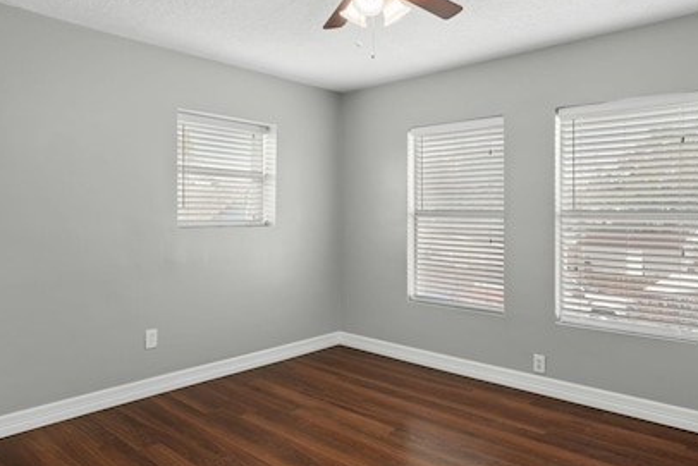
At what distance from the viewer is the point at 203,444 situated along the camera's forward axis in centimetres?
296

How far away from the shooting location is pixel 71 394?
338 cm

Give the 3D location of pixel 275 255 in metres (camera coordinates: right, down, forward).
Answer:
(-0.65, 0.19, 4.59)

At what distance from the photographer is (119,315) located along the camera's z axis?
3.60 meters

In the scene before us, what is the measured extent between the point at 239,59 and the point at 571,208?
2.76m

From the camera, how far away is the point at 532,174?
3.74 metres

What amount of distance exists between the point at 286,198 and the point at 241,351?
139cm

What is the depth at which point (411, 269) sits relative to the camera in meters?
4.60

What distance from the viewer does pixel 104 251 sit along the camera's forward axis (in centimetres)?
351

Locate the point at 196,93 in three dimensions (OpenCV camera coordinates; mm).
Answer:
(-1179, -1089, 3972)

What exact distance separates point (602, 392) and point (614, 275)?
792 millimetres

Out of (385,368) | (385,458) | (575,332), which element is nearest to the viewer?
(385,458)

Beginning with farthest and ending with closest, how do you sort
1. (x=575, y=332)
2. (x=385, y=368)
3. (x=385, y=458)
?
1. (x=385, y=368)
2. (x=575, y=332)
3. (x=385, y=458)

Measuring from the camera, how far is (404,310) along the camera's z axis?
461 cm

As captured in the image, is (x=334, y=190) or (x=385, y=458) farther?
(x=334, y=190)

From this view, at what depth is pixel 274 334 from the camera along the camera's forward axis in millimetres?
4586

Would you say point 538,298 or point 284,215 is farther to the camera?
point 284,215

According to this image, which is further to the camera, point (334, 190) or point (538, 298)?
point (334, 190)

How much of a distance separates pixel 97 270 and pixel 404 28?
8.55 ft

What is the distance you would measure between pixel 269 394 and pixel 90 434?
1.15 m

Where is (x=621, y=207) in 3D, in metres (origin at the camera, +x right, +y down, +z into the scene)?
(1.81, -0.17, 3.31)

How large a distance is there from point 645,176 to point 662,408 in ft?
4.80

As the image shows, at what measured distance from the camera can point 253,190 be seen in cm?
448
